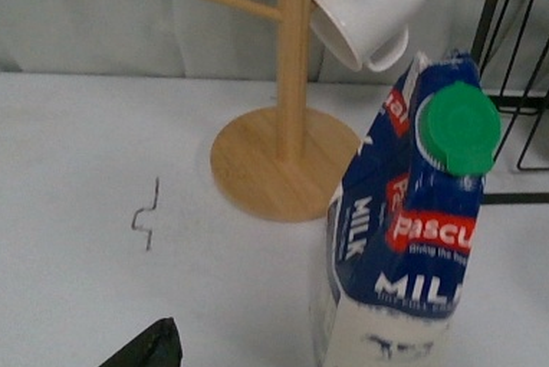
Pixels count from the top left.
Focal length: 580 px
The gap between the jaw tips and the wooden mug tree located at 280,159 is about 37 centimetres.
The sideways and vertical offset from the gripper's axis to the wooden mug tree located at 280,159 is 7 centimetres left and 13 centimetres down.
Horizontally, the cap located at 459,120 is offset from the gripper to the right.
